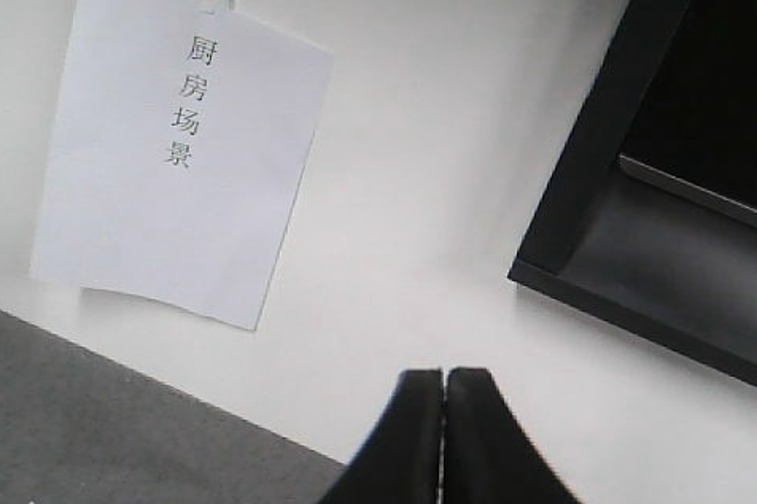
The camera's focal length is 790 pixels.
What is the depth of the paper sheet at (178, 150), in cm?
65.0
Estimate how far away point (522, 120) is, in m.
0.641
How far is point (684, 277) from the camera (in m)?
0.599
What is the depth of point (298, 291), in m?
0.749
